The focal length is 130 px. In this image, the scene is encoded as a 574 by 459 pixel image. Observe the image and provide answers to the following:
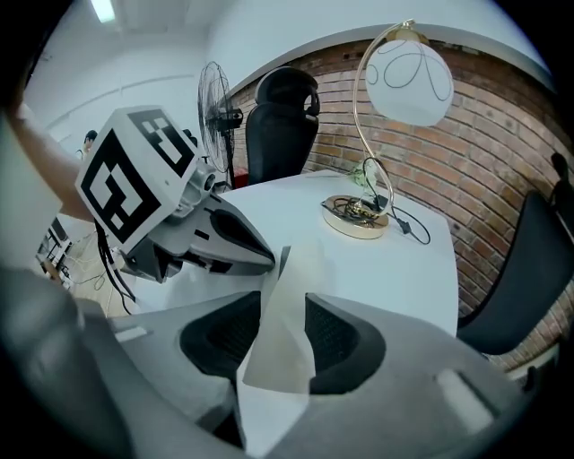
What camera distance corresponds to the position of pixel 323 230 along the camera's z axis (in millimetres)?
271

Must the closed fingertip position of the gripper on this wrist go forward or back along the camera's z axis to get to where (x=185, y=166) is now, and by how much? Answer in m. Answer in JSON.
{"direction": "back", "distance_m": 0.024}

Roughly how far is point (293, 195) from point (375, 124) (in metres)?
0.544

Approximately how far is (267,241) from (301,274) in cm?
8.9

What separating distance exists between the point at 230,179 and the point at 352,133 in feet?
3.409

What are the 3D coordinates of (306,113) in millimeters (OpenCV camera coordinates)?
(76, -429, 429)

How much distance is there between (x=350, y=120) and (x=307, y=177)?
395 mm

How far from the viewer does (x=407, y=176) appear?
1.514ft

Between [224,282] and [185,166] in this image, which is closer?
[185,166]

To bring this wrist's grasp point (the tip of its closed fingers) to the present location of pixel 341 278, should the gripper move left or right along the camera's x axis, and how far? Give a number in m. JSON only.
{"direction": "right", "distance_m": 0.087}

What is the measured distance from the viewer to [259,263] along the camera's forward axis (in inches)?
5.70

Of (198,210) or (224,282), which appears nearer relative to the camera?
(198,210)

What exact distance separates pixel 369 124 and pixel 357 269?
26.77 inches

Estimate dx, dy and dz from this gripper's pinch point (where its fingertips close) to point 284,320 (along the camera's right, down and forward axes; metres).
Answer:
(0.005, 0.051, 0.028)

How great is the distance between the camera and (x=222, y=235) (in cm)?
12.5

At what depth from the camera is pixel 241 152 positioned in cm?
156.2

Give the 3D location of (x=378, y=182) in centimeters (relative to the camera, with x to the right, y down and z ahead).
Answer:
(44.7, -21.4, 57.2)

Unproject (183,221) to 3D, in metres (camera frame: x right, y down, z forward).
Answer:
(-0.082, -0.004, 0.094)

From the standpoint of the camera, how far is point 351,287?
0.172m

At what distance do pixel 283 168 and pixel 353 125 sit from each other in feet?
1.384

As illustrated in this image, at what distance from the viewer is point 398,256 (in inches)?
8.46

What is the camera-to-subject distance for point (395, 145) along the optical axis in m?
0.452

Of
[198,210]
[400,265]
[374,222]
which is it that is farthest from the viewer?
[374,222]

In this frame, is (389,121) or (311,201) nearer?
(311,201)

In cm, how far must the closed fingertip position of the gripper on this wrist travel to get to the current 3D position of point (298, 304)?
6.5

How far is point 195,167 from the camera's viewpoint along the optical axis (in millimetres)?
100

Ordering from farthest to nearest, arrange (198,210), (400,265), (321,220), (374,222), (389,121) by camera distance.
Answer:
(389,121)
(321,220)
(374,222)
(400,265)
(198,210)
